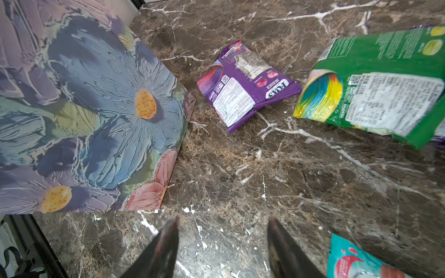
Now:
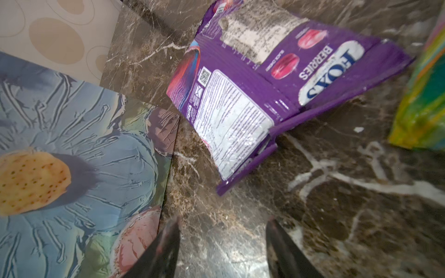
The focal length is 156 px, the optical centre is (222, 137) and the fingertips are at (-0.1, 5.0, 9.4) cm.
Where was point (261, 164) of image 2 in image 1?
[246, 125]
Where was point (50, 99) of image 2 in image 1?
[154, 70]
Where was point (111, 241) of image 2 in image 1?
[157, 157]
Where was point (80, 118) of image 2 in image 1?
[161, 83]
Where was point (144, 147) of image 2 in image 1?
[180, 110]
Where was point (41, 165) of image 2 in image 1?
[149, 99]
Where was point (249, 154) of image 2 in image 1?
[243, 115]
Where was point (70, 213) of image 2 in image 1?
[151, 128]
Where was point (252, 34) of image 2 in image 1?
[249, 66]
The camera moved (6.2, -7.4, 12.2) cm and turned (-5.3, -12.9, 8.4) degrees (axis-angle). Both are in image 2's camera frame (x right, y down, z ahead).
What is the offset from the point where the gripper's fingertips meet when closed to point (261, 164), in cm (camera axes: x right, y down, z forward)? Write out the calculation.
Same point in image 1: (246, 125)
Lens distortion: small
Without the rotation = (246, 125) rotated by (5.3, 12.9, -8.4) degrees = (281, 103)
Disparity in y = 103 - 164 = -61 px
Pixels from centre = 103 - 137 = -34 px
Depth = (focal length · move down - pixels from centre · move ahead) / disparity = (156 · (-7.4) - (-34) · 12.2) / (-61) = (-1154.4 - (-414.8)) / (-61) = -739.6 / (-61) = 12.1 cm
Right of the camera = (x - centre x) · depth / focal length = (261 - 222) · 12.1 / 156 = 3.0 cm
Down from the camera = (y - centre y) · depth / focal length = (164 - 137) · 12.1 / 156 = 2.1 cm
From the fingertips = (right, down, depth) - fingertips = (3.0, 2.1, 12.1) - (-0.1, 5.0, 9.4) = (3.1, -2.9, 2.7) cm
Would closing now pinch that exact spot? no
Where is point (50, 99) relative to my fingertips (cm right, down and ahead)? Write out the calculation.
Same point in image 1: (154, 70)
Lens distortion: small
Without the rotation = (154, 70) rotated by (5.3, 12.9, -8.4) degrees = (181, 66)
Disparity in x = 181 - 50 = 131 px
Pixels from centre = 181 - 222 = -41 px
Depth = (focal length · move right - pixels from centre · move ahead) / disparity = (156 · 6.2 - (-41) · 12.2) / 131 = (967.2 - (-500.2)) / 131 = 1467.4 / 131 = 11.2 cm
Right of the camera = (x - centre x) · depth / focal length = (50 - 222) · 11.2 / 156 = -12.3 cm
Down from the camera = (y - centre y) · depth / focal length = (99 - 137) · 11.2 / 156 = -2.7 cm
From the fingertips = (right, down, depth) - fingertips = (-12.3, -2.7, 11.2) - (-0.1, 5.0, 9.4) = (-12.2, -7.7, 1.8) cm
Would closing now pinch that exact spot? no
